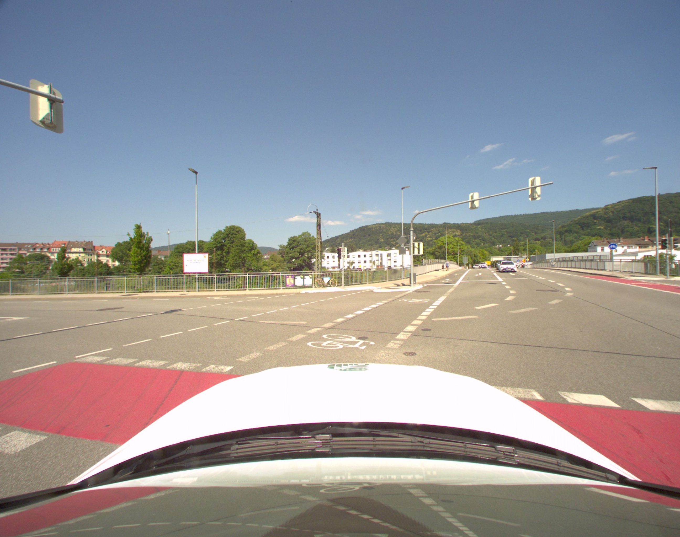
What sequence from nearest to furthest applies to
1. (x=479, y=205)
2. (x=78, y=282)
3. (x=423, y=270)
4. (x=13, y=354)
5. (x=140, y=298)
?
(x=13, y=354) → (x=479, y=205) → (x=140, y=298) → (x=78, y=282) → (x=423, y=270)

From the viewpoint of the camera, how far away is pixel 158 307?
1132 cm

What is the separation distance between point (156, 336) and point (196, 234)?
1553cm

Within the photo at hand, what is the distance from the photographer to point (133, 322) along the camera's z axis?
7865 mm

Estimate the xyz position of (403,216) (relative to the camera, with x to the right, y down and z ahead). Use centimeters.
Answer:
(595, -503, 2579)

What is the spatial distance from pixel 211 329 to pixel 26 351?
3387mm

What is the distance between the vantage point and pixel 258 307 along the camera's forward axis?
1043 cm

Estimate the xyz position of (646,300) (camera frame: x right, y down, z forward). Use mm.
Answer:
(11272, 1256, 9522)

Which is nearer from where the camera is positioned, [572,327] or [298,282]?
[572,327]

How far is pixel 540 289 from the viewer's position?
45.4ft

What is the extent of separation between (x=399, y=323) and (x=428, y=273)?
1134 inches

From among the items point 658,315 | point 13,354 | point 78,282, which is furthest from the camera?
point 78,282

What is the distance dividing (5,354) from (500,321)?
36.0 feet

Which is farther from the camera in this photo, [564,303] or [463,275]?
[463,275]

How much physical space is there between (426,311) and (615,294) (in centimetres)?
1007

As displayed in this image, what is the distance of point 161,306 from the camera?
11.7m

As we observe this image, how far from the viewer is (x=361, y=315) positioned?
7935mm

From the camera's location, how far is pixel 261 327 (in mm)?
6816

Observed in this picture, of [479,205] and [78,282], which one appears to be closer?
[479,205]

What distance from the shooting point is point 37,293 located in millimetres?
20892

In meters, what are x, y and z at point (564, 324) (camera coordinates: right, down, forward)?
(5.20, 1.35, 6.03)

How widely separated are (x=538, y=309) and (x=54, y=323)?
1556 cm

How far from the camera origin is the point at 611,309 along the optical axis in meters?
7.84
